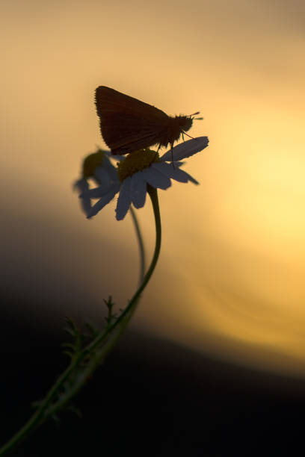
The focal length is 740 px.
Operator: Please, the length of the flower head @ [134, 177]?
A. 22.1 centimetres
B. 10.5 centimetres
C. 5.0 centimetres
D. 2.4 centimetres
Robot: D
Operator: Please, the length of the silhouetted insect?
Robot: 1.5 centimetres
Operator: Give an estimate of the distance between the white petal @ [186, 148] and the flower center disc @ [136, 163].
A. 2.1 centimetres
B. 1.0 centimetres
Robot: B
